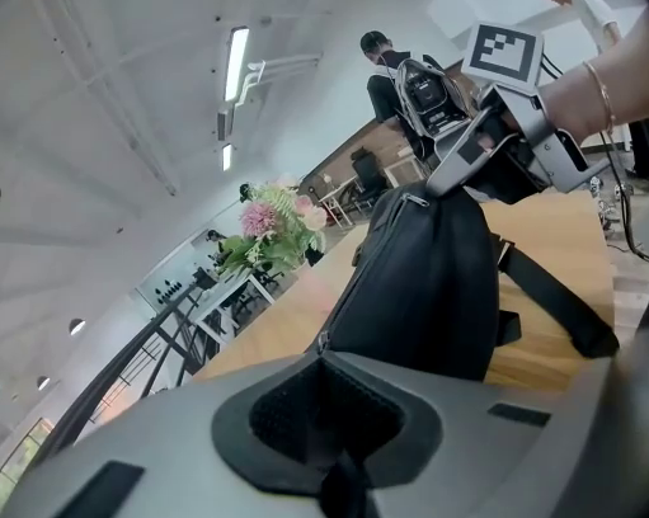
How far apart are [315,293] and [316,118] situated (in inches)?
152.51

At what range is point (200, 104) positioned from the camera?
234.9 cm

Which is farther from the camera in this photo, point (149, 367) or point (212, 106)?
point (149, 367)

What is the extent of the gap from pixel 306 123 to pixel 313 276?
4.075 m

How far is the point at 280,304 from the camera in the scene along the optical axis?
2.175ft

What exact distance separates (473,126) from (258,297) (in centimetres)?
373.2

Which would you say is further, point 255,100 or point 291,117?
point 291,117

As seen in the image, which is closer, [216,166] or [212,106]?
[212,106]

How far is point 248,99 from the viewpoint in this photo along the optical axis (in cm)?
258.2

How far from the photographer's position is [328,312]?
1.464 ft

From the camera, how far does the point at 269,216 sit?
0.987 feet

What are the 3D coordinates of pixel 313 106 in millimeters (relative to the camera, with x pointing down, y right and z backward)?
(-2836, -184, -2988)

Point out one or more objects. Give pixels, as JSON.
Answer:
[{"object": "bag", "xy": [428, 279]}]

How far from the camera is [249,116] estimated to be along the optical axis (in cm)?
309.9

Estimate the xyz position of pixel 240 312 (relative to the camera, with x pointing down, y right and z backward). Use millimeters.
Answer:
(1018, -1567, -3332)

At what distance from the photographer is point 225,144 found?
3.276 metres

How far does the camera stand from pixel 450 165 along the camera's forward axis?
0.160 meters

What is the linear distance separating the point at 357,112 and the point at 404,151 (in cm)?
99.6
